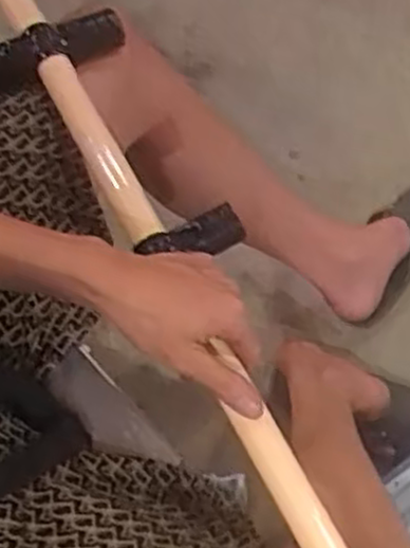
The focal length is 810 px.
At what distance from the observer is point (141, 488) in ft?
2.064

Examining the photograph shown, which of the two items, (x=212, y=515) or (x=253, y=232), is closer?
(x=212, y=515)

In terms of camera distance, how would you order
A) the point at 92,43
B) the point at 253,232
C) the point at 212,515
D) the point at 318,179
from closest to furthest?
1. the point at 212,515
2. the point at 92,43
3. the point at 253,232
4. the point at 318,179

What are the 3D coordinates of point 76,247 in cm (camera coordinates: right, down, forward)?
(-8.3, -1.7, 53.8)

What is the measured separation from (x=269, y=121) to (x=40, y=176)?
0.560m

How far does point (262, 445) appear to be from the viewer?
0.554 metres

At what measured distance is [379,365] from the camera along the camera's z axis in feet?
3.457

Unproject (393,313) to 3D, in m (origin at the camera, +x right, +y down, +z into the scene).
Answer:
(0.252, 0.053, 1.065)

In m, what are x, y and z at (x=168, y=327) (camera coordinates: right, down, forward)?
(-0.024, 0.036, 0.541)

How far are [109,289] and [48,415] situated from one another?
12.9 cm

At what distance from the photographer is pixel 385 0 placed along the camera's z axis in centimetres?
118.0

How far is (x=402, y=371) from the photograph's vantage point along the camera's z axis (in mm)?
1050

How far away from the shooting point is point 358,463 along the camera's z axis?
733mm

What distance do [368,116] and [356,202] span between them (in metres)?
0.139

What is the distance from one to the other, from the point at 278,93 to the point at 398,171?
0.204 m

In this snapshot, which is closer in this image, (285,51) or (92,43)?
(92,43)

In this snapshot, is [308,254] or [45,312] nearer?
[45,312]

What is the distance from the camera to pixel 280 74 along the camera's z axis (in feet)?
3.869

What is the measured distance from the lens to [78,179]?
674mm

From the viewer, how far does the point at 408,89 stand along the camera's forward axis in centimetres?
116.5

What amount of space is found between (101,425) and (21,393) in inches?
3.83

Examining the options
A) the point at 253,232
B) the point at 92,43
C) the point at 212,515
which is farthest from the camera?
the point at 253,232

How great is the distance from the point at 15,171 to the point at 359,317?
1.743 feet
